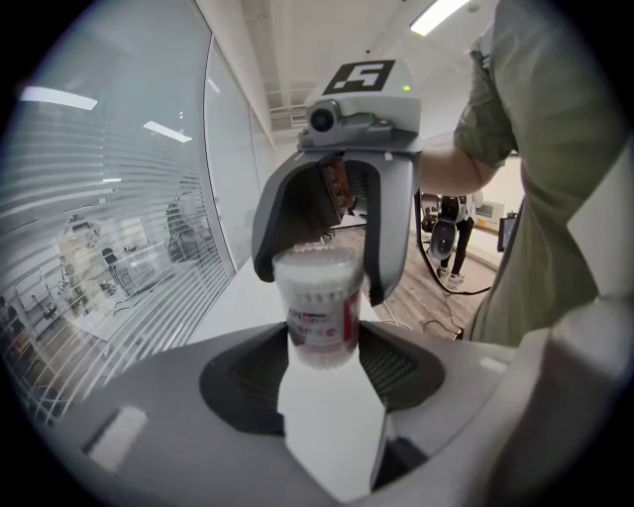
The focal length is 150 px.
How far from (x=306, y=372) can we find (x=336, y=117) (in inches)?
15.97

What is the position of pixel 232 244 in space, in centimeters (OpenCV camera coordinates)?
(-50.4, -4.8, 80.0)

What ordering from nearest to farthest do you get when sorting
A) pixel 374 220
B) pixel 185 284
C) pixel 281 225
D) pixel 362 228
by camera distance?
pixel 374 220, pixel 281 225, pixel 185 284, pixel 362 228

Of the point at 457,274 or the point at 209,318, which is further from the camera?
the point at 457,274

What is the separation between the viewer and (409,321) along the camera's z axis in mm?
1128

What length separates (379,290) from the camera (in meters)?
0.061

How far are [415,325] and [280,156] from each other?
4.194 metres

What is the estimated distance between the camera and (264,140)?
2.061 meters

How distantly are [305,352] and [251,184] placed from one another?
1.524 m

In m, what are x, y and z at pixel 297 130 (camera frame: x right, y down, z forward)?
(-0.483, -2.828, 2.859)

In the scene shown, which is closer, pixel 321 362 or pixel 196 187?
pixel 321 362

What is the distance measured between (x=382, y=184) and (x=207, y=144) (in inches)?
36.33

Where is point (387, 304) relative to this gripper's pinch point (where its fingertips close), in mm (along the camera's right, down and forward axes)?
(684, 471, 1257)

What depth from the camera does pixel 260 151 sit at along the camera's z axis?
174.0cm

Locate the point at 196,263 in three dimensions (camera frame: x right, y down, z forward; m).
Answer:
(-0.486, 0.047, 0.496)

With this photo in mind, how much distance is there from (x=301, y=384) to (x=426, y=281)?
1914 millimetres

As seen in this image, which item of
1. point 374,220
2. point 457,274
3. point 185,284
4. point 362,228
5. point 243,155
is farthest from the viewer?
point 362,228

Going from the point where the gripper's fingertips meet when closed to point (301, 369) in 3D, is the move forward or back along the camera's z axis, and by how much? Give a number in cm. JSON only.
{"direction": "forward", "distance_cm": 16.8}

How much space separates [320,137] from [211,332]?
56.2 centimetres

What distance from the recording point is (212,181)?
0.624m

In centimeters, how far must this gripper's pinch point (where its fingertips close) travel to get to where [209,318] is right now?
55.0

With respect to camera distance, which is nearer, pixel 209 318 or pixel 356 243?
pixel 209 318

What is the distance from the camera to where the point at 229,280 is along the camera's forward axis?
2.342ft

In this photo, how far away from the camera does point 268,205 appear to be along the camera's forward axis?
0.097m

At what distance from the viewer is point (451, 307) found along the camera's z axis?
1139 mm

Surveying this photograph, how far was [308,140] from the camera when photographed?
0.099 metres

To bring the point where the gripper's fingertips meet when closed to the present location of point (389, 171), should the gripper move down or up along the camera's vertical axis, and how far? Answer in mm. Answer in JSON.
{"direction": "up", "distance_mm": 101}
